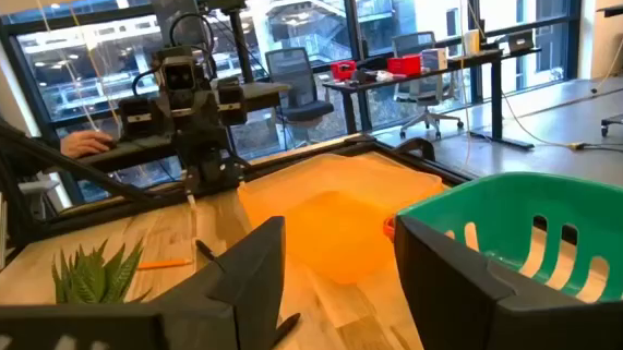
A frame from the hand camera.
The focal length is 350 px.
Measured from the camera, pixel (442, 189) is 47.5 centimeters away.
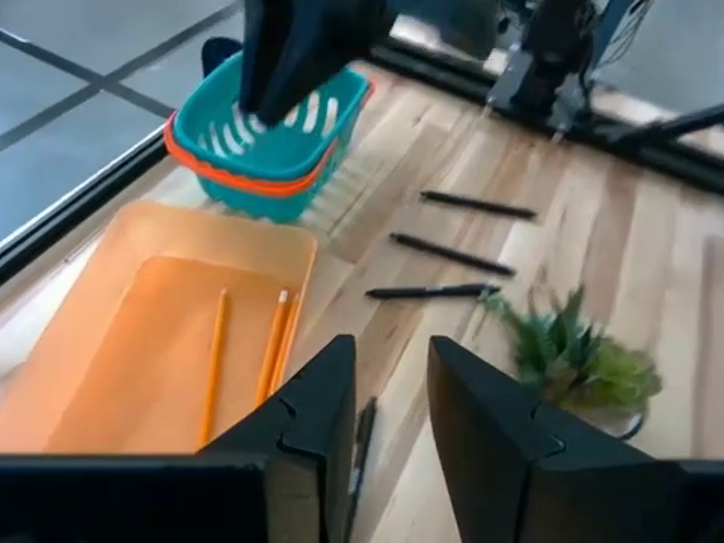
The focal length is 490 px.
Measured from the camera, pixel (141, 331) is 44.2 centimeters away.
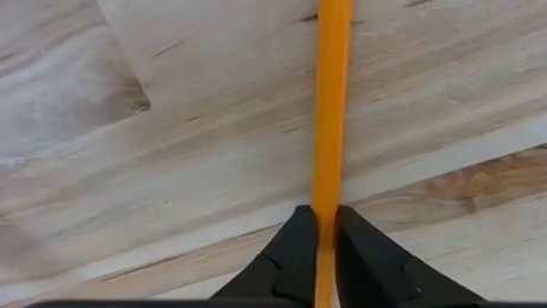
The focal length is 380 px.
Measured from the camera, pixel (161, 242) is 11.7 centimeters away.
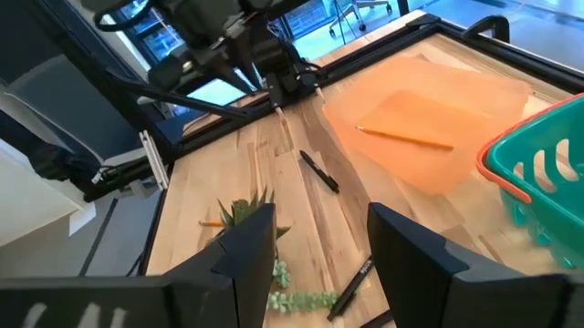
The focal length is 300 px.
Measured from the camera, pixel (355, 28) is 300.8 centimeters away.
